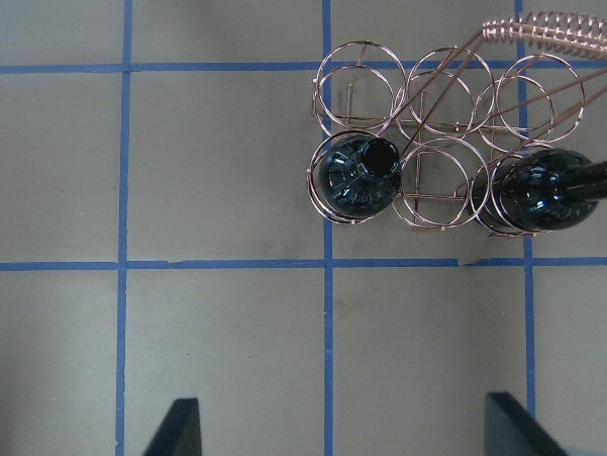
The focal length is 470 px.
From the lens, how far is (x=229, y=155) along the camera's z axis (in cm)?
56.2

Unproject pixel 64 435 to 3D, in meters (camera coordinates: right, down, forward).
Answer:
(-0.281, 0.244, 0.548)

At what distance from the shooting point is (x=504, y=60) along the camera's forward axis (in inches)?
22.39

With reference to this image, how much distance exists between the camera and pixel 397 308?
1.809ft

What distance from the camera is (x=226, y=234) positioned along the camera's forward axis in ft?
1.829

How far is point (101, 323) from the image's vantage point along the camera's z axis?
21.80 inches

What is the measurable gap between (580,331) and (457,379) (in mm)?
158

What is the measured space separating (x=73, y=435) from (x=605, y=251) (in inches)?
26.29

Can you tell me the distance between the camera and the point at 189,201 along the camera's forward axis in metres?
0.560

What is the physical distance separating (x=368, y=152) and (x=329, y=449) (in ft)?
1.282

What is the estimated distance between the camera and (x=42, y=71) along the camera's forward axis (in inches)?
22.38

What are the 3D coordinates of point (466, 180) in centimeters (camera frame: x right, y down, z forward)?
(18.4, -5.4, 52.8)

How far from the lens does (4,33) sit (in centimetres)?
57.1

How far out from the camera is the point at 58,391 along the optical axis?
0.550m

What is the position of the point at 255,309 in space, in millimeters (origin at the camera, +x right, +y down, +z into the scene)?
(-57, 97, 553)

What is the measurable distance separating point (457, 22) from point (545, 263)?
12.23 inches

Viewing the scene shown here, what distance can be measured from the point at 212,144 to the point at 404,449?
0.426 m

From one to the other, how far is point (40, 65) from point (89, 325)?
0.320 meters
